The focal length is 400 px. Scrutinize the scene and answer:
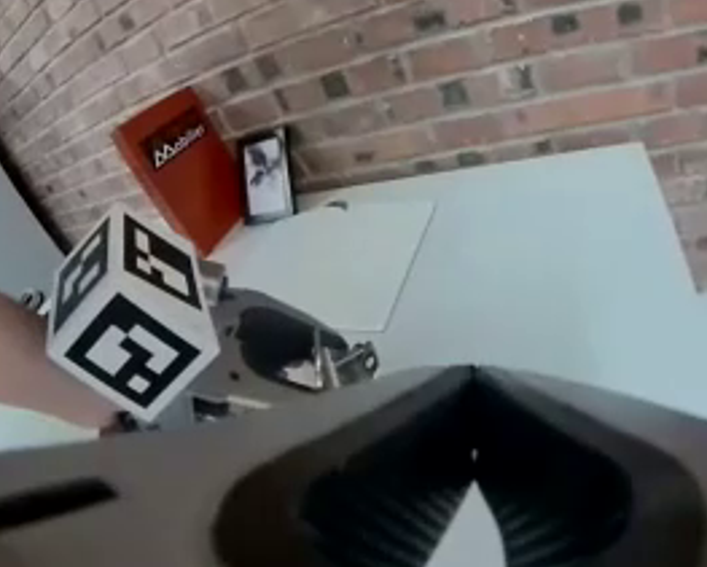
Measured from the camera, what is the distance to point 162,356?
21.1 cm

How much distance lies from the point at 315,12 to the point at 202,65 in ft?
0.81

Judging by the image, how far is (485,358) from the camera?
0.34 m

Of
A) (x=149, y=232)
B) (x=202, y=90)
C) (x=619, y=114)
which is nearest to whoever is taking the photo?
(x=149, y=232)

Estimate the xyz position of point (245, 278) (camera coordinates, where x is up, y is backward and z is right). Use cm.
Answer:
(0.5, -62.6, -15.7)

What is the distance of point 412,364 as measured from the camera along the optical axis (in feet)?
1.25

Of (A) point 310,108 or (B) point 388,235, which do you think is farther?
(A) point 310,108

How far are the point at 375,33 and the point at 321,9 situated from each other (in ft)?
0.28

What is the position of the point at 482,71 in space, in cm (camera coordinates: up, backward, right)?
(28.2, -47.2, 16.2)

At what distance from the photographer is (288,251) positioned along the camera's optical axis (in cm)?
62.2

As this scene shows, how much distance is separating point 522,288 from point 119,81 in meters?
0.84

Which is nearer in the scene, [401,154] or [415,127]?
[415,127]

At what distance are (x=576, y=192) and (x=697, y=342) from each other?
246mm

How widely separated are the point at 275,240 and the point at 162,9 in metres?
0.43

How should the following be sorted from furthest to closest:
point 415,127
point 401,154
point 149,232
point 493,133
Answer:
point 401,154
point 415,127
point 493,133
point 149,232

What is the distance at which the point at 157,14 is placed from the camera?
0.60 m

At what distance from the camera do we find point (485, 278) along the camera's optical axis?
16.10 inches

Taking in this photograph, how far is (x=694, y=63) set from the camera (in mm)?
337

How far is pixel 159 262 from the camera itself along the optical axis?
23.1 centimetres

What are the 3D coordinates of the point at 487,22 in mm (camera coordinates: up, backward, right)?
(327, -421, 155)

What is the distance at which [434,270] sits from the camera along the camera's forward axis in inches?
17.82

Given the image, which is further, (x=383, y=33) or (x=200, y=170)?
(x=200, y=170)

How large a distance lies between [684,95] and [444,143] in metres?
0.36
